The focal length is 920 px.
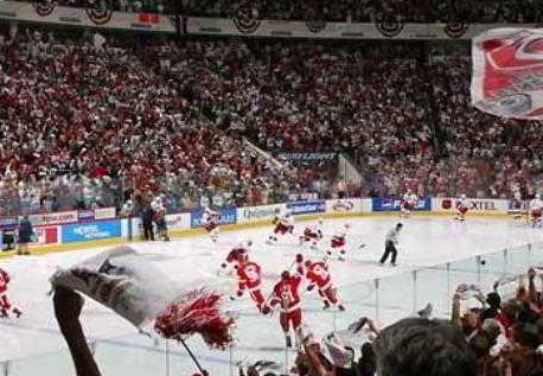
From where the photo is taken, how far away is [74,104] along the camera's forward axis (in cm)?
3475

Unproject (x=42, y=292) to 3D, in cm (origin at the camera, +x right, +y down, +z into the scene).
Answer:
(-484, 220, 1958)

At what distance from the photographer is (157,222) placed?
29123mm

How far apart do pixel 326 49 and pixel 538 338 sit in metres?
43.6

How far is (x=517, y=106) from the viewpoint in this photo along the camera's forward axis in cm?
956

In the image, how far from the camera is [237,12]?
46.0m

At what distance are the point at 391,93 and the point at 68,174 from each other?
20888 millimetres

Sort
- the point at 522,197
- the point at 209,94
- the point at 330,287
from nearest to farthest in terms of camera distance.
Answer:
1. the point at 330,287
2. the point at 522,197
3. the point at 209,94

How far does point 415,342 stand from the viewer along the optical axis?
2.38m

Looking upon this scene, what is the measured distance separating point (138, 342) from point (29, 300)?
903cm

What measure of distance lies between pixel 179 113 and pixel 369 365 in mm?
32334

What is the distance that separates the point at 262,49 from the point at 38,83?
1580cm

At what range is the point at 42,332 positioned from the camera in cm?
1577

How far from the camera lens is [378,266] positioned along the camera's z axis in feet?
75.6

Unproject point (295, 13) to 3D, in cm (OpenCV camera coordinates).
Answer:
(126, -907, 4730)

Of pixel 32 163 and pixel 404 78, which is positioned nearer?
pixel 32 163

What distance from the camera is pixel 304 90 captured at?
4517 cm

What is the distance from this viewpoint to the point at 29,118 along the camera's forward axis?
32402 mm

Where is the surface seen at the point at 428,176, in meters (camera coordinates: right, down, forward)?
(6.51, -0.49, 37.77)

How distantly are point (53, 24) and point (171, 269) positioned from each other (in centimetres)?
3886

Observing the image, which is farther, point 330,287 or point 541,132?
point 541,132

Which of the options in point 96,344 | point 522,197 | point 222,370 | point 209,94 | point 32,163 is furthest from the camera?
point 209,94

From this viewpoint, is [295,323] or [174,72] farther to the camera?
[174,72]
